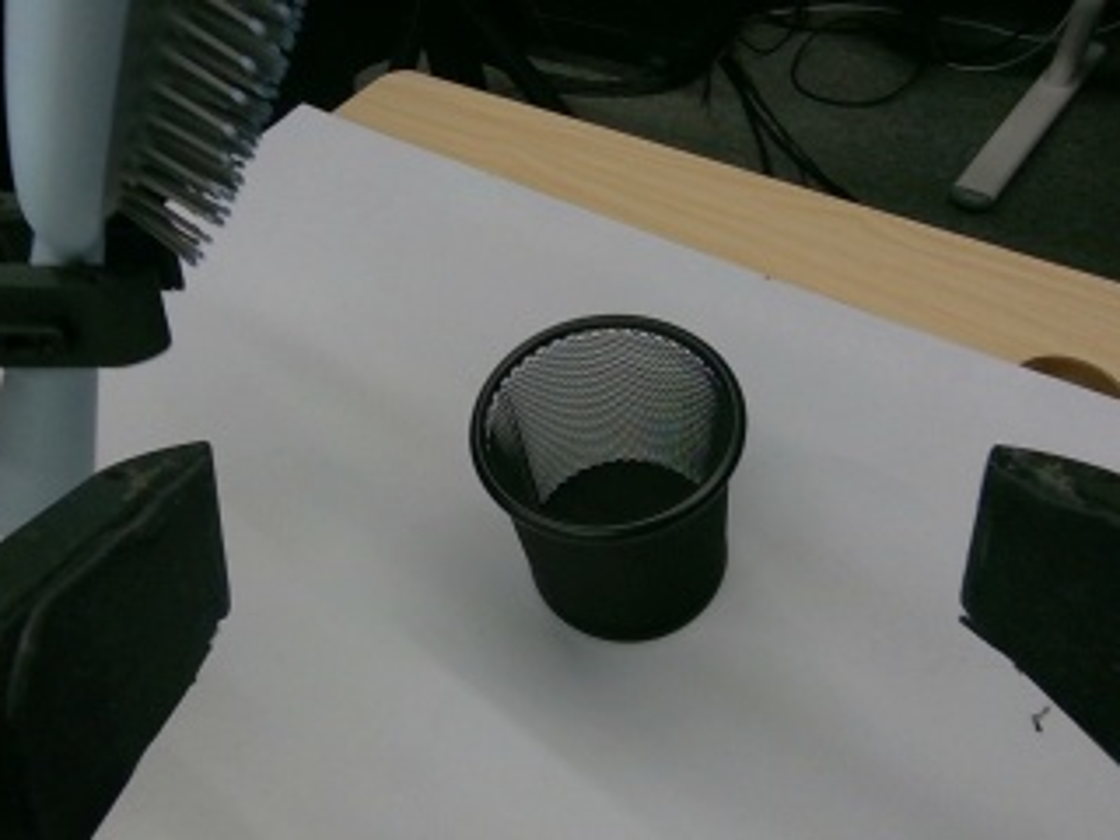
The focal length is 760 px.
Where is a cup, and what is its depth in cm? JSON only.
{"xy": [610, 411], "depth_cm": 31.2}
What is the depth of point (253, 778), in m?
0.296
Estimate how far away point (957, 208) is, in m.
1.294
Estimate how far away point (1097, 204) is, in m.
1.246
